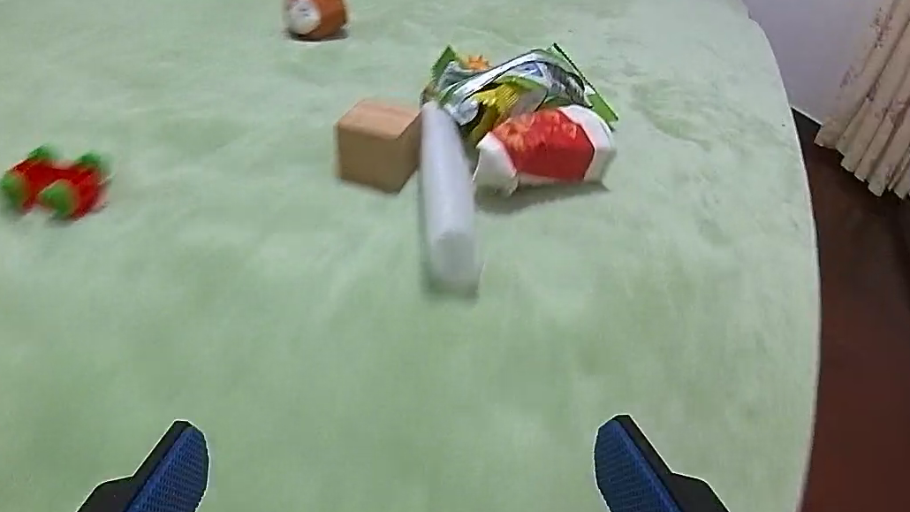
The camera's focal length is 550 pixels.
> In this photo, which way must the red-and-green toy travel vertically to reach the green snack bag located at (510,82): up or down?
up
> From the red-and-white pack located at (545,148), in which camera directions and by how much does the green snack bag located at (510,82) lie? Left/right, up/down, forward/back please.
left: 1.3 centimeters, up: 4.1 centimeters, forward: 1.7 centimeters
> To reach the red-and-green toy, which way would the white tube need to slide across the image, right or left?
left
> Is the red-and-green toy down or up from the small clock as it appears in the image?
down
